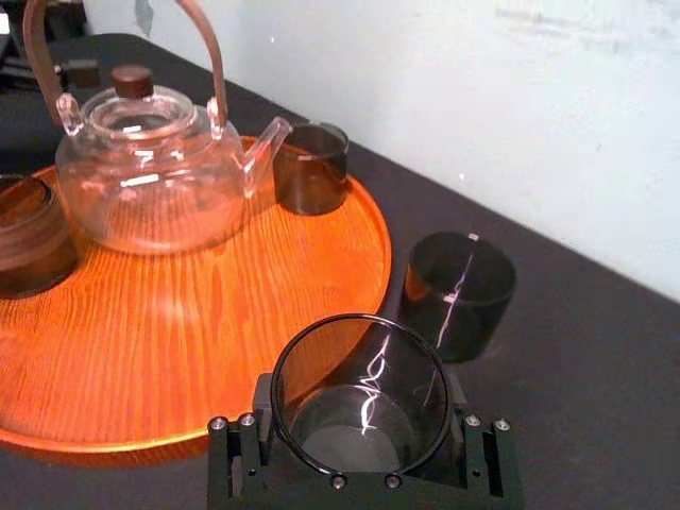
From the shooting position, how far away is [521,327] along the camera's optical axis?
0.988ft

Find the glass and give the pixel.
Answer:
(360,396)

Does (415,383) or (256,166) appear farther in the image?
(256,166)

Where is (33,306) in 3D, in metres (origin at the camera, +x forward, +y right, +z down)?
(0.282, -0.211, 0.031)

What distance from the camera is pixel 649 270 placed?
0.352 metres

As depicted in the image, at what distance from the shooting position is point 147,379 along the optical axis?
0.247 m

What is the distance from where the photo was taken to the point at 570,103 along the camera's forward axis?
33.4 centimetres

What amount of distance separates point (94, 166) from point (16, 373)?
14.0 centimetres

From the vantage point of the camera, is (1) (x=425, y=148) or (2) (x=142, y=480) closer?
(2) (x=142, y=480)

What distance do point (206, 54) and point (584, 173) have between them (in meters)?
0.582

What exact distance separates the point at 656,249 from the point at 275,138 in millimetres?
323

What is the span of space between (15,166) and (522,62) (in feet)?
1.603

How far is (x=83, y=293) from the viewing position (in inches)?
11.55

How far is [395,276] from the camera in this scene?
33.0 cm

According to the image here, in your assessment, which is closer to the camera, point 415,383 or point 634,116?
point 415,383

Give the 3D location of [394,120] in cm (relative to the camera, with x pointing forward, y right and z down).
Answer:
(46.0, 5.8, -15.5)

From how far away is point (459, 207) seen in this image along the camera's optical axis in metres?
0.414

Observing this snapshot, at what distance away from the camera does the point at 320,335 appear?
0.600 ft
